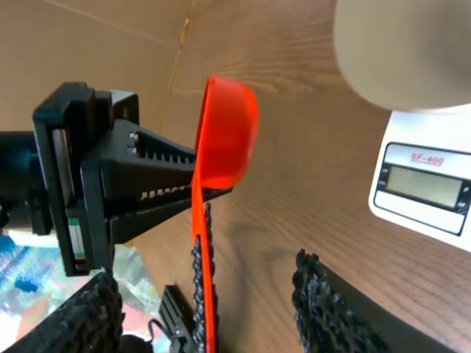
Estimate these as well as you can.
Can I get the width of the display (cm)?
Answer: 1.9 centimeters
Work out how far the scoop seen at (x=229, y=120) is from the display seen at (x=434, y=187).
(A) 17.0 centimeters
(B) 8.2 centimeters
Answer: A
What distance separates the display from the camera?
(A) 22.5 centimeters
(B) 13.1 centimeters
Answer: A
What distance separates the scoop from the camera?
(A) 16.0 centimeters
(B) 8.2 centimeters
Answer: A
